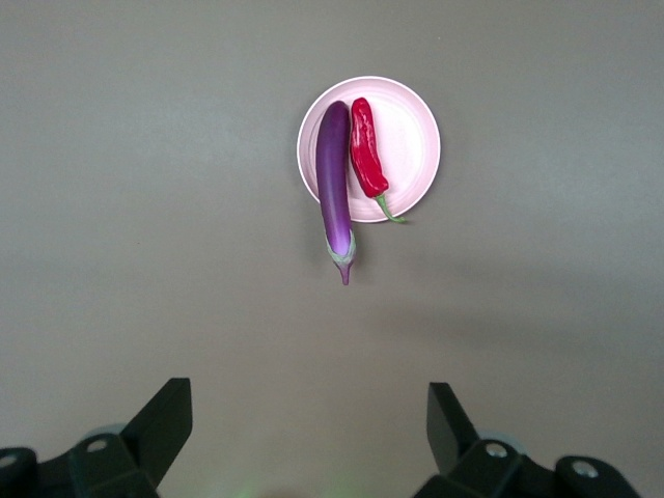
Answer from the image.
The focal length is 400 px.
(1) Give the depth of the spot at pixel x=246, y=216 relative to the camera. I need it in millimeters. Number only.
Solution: 603
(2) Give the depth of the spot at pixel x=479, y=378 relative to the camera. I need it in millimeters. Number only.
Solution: 621
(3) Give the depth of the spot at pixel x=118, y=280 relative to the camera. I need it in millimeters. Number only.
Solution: 627
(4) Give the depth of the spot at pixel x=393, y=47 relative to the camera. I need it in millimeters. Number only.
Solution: 558
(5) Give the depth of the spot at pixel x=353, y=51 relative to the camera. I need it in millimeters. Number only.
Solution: 562
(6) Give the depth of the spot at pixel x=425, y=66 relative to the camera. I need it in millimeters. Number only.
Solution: 560
